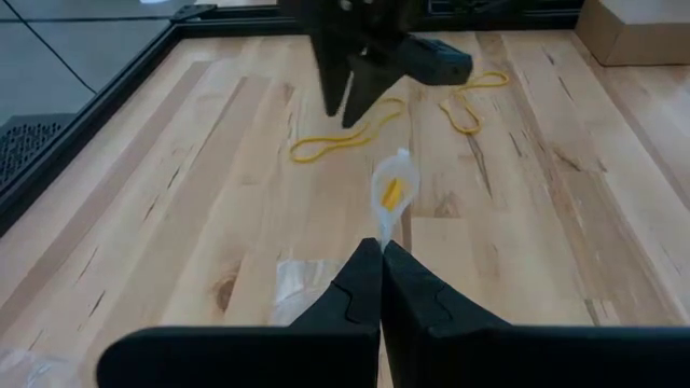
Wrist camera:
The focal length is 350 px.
Need depth of the spot at (228,175) from the camera. [millimetres] No need to be exact. It's about 342 mm away.
For the spot at (110,341) and the spot at (388,116), whose distance to the camera is larger? Probably the spot at (388,116).
what depth is the spot at (543,195) at
[millimetres] No need to be exact. The camera is 299 mm from the spot at (543,195).
